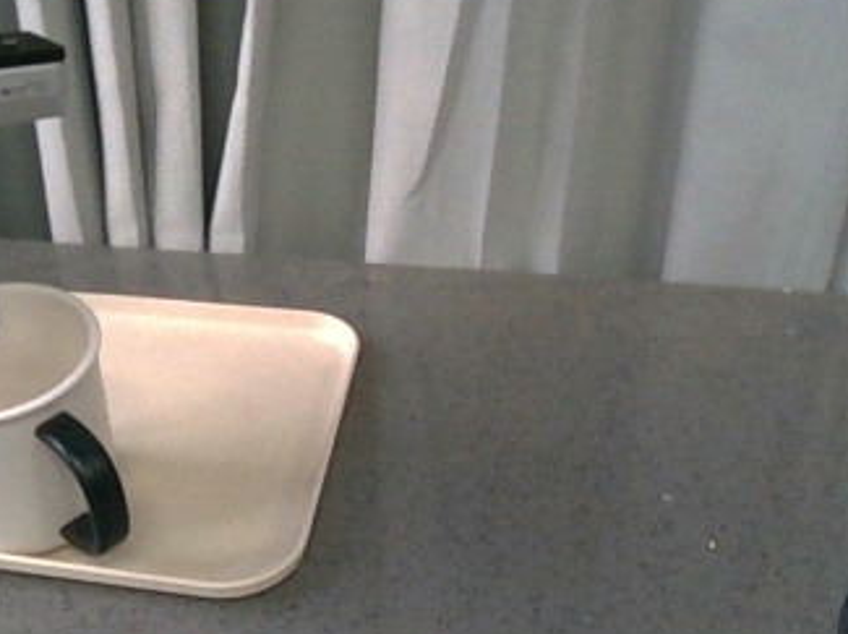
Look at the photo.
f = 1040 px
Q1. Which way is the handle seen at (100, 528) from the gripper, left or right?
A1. left

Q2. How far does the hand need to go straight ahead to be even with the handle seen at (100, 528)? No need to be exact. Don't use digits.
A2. twenty-six centimetres

